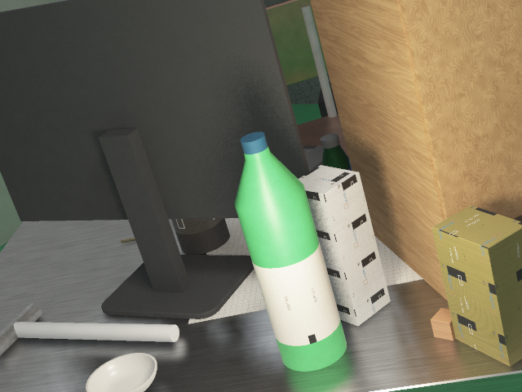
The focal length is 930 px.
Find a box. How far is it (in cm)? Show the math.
Pixel: (484, 280)
Opposite edges: (477, 207), (477, 349)
Span in pixels = 349 - 207 = 142 px
Actual span: about 17.3 cm
Depth = focal length * actual span / span in pixels = 930 * 17.3 / 142 = 113.3 cm
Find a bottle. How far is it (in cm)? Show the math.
Pixel: (288, 260)
Opposite edges: (250, 133), (322, 367)
Span in pixels = sqrt((322 - 250)^2 + (367 - 133)^2) = 245 px
Actual span: about 31.7 cm
Depth = focal length * actual span / span in pixels = 930 * 31.7 / 245 = 120.3 cm
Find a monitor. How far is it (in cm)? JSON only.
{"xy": [143, 129], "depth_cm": 135.7}
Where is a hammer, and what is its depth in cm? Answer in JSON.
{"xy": [81, 330], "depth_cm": 140.1}
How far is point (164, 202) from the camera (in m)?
1.409
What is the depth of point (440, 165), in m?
1.122
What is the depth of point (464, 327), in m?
1.138
